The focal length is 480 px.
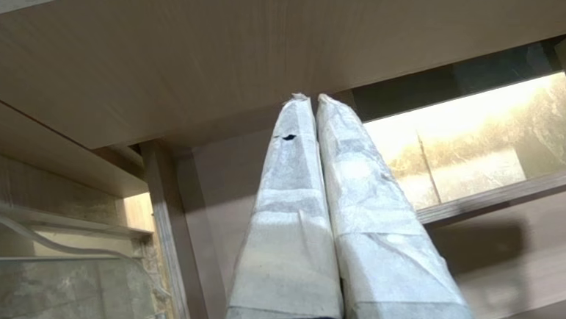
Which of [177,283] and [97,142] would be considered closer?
[97,142]

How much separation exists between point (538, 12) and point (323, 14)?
23.9 cm

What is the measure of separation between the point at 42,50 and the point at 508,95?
27.50 inches

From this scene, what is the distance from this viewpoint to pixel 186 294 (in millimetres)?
550

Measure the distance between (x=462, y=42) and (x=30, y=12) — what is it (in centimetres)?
38.5

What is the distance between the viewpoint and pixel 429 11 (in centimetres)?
37.3

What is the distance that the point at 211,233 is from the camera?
0.67m

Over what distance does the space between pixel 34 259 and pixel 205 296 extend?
23.8 cm

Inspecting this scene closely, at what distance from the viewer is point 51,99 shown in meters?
0.34

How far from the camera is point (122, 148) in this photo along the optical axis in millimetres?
524

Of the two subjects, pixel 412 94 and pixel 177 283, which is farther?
pixel 412 94

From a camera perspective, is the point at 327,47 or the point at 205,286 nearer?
the point at 327,47

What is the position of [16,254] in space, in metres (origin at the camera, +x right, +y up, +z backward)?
(-0.257, -0.091, -0.453)

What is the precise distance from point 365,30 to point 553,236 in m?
0.52

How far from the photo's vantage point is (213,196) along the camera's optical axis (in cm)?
67.9

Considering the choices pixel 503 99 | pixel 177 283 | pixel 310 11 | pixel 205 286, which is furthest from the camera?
pixel 503 99

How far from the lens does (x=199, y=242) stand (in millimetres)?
664

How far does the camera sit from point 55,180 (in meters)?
0.51

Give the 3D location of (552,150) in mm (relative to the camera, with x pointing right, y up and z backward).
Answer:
(415, 15, -752)

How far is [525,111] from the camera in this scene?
0.76 metres

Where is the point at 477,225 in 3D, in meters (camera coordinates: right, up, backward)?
(0.280, -0.095, -0.708)

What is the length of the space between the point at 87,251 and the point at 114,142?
21.0 centimetres

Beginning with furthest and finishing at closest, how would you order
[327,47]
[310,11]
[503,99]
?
[503,99], [327,47], [310,11]
